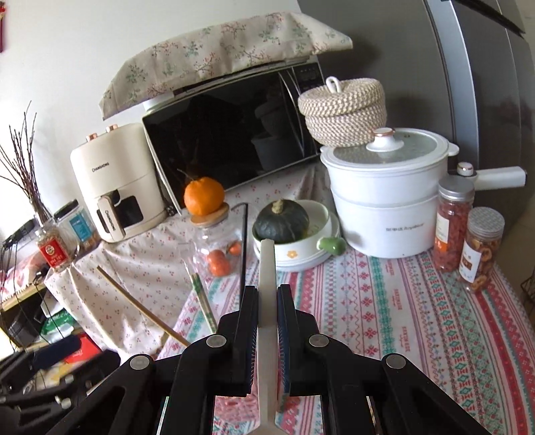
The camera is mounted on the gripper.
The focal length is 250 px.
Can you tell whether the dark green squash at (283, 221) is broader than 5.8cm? yes
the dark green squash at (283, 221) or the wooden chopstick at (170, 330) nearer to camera the wooden chopstick
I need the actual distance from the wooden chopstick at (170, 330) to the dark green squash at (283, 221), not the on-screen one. 10.8in
